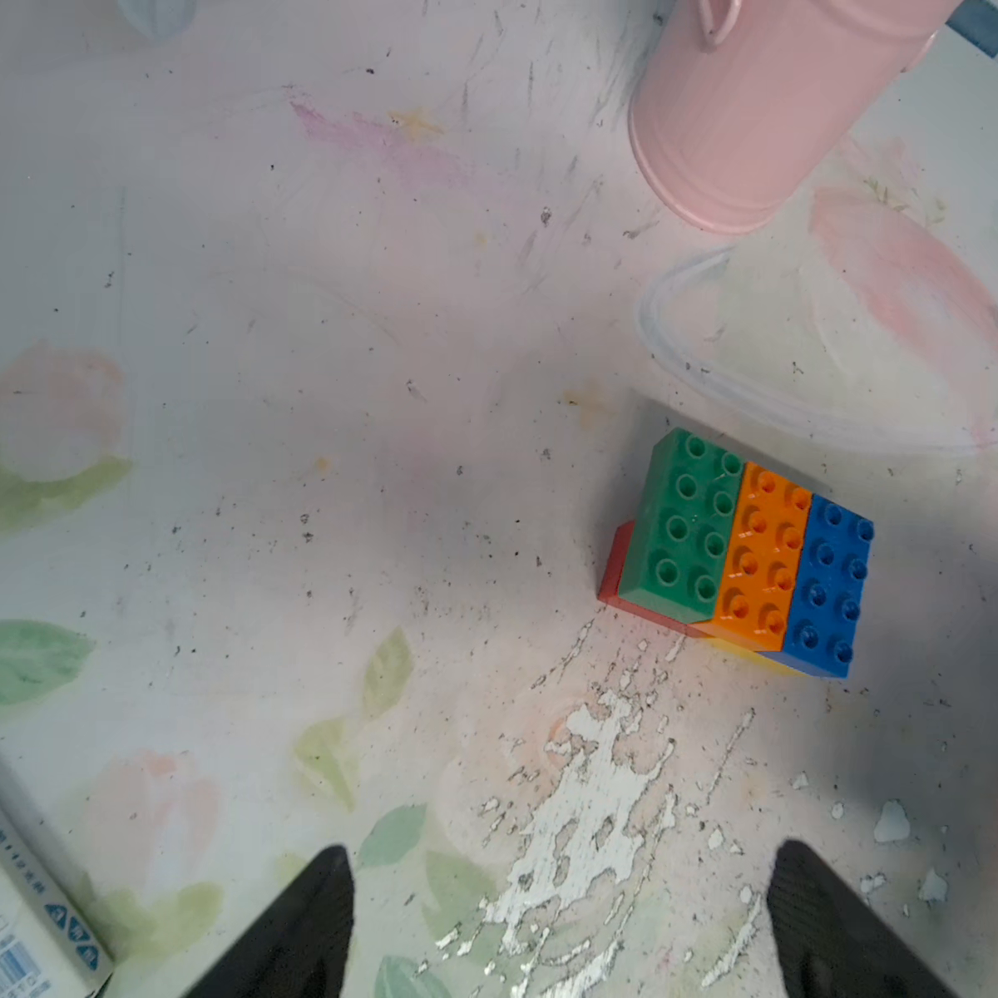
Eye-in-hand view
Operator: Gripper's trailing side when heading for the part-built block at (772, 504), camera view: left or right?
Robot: left
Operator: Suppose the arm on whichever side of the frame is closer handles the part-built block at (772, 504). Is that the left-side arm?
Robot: no
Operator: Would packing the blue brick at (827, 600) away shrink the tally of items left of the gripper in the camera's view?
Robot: no
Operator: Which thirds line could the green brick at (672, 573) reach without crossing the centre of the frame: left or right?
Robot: right
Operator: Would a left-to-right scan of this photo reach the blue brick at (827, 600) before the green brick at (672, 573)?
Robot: no
